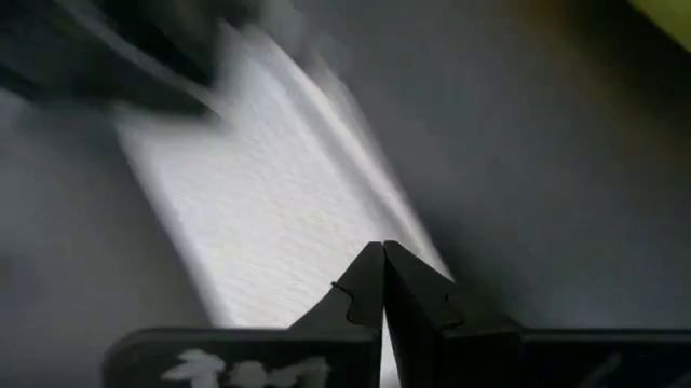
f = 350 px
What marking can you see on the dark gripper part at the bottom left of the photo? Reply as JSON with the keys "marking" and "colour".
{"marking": "irregular smudges or worn patches", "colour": "white"}
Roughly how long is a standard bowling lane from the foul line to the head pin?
A standard bowling lane is 60 feet, or about 18.3 metres, from the foul line to the head pin.
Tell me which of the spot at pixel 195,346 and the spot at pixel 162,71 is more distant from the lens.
The spot at pixel 162,71.
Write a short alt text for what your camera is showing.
A motion-blurred view of a white object on a grey surface, with black gripper jaws in the foreground.
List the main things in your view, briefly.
Black gripper jaws, a blurry white object, a dark object, a grey surface, a yellow-green corner
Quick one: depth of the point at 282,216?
Approx. 0.180 metres.
